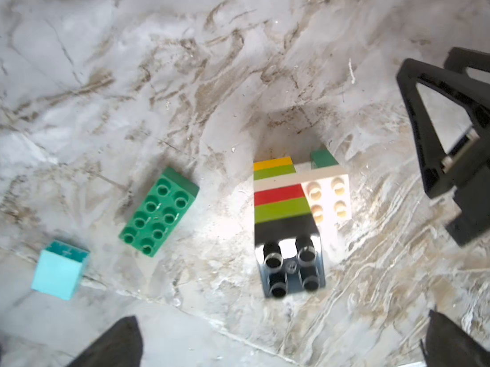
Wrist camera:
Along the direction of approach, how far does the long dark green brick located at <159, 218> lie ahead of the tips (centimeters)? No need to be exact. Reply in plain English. The approach depth from the fingertips to the long dark green brick located at <159, 218> is about 13 cm.
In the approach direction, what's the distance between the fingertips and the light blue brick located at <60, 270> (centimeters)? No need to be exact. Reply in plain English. Ignoring sideways offset, the light blue brick located at <60, 270> is ahead of the fingertips along the gripper's pointing direction by 12 cm.
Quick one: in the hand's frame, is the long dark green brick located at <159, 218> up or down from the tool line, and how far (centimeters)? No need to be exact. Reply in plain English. The gripper's vertical error to the long dark green brick located at <159, 218>, expressed in its own frame, is 6 cm down.
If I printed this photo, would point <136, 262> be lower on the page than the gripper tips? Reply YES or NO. NO.
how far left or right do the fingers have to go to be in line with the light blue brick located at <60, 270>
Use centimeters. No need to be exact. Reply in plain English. The side offset from the fingertips to the light blue brick located at <60, 270> works out to 18 cm to the left.
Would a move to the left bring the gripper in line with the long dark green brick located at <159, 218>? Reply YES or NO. YES
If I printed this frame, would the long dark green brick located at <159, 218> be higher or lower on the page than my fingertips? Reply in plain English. The long dark green brick located at <159, 218> is higher in the frame.
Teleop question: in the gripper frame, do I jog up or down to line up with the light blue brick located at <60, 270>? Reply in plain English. To aim directly at the light blue brick located at <60, 270>, the end effector must shift, in its own frame, down.
